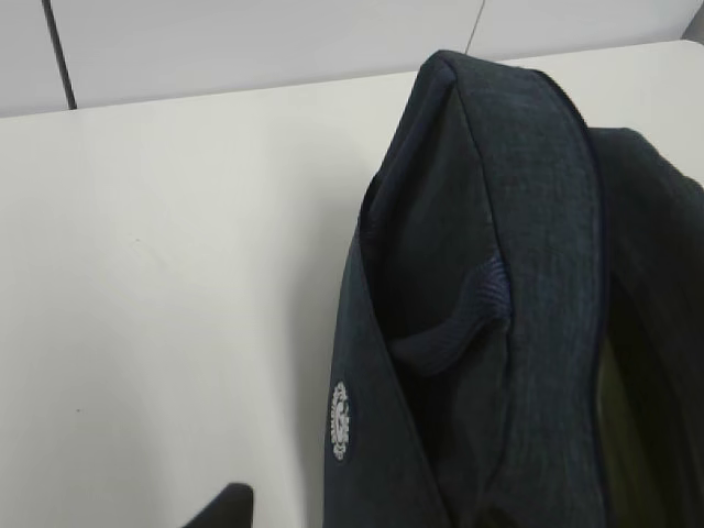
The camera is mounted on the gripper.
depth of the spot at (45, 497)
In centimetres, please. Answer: The spot at (45, 497) sits about 26.7 centimetres away.
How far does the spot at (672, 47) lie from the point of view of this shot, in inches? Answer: I'd say 23.2 inches.
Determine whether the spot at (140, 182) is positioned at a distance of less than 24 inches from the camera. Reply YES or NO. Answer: YES.
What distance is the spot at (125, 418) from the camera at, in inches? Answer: It's roughly 11.4 inches from the lens.
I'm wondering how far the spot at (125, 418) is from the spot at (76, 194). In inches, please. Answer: I'd say 6.1 inches.
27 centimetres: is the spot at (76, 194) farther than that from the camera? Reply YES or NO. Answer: YES.
